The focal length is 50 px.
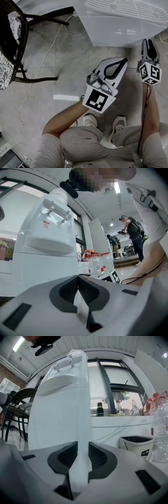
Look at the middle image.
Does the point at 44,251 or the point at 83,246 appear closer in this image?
the point at 44,251

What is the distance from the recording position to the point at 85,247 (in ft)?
5.74

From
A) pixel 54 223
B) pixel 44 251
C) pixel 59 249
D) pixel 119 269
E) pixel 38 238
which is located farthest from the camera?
pixel 119 269

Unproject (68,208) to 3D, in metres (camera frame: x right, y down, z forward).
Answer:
(-0.126, -0.379, 0.329)

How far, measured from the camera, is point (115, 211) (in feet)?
7.42

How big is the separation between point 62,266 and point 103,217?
3.70 meters

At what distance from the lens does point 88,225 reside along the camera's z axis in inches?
70.92

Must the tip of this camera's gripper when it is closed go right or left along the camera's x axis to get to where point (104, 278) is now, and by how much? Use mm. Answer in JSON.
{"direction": "right", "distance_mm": 80}

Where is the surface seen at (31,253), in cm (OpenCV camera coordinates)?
(-16.5, 0.4, 10.7)

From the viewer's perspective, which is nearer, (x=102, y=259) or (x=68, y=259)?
(x=68, y=259)

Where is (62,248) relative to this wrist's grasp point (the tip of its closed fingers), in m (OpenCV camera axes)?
(-0.088, -0.069, 0.090)

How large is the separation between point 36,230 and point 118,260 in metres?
2.61

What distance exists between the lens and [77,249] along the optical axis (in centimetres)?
163.9

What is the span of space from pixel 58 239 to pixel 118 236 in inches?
331.46

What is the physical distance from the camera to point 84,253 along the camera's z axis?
54.38 inches

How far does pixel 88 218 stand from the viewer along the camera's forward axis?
88.64 inches

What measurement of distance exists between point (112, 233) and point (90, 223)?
640.3 cm

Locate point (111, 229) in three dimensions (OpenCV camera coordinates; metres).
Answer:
(3.738, -2.940, 6.014)

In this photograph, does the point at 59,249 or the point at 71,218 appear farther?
the point at 71,218

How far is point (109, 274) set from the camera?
0.16 meters

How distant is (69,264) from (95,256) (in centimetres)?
65.3

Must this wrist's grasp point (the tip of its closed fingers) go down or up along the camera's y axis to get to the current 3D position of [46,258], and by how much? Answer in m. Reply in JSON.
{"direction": "up", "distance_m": 0.028}

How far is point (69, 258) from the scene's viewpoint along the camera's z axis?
25.0cm

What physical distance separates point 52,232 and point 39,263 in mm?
172

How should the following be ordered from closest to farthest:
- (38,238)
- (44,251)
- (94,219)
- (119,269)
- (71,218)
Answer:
(38,238) → (44,251) → (71,218) → (119,269) → (94,219)

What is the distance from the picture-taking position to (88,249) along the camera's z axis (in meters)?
1.62

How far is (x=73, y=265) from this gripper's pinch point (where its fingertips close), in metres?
0.16
